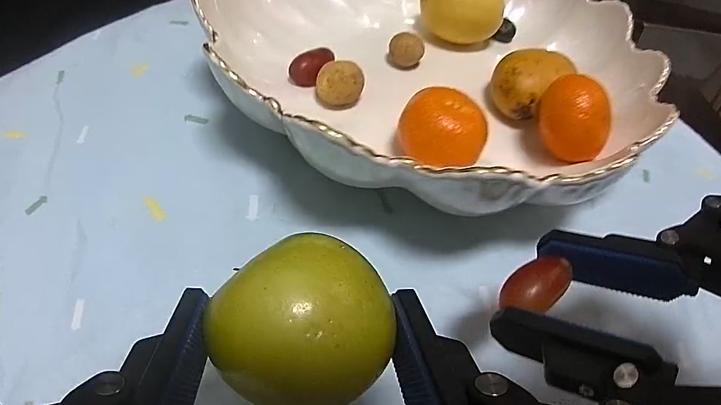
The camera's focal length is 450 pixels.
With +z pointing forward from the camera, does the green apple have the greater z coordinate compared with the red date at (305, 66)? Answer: no
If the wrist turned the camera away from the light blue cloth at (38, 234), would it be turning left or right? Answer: right
